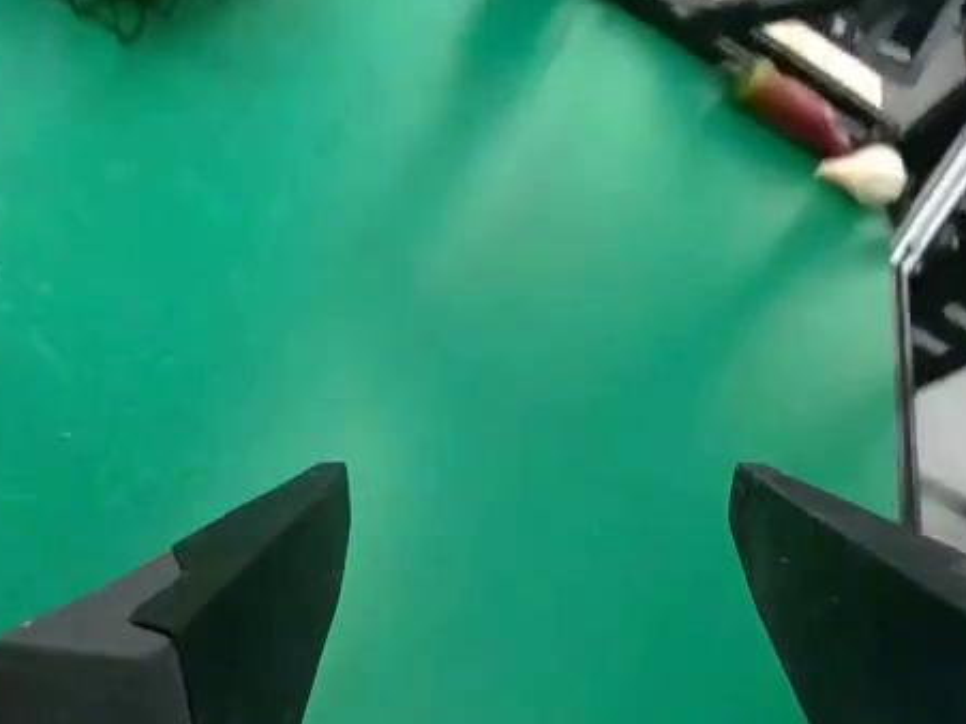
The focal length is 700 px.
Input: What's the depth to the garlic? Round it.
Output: About 55 centimetres
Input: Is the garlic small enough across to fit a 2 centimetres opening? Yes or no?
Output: No
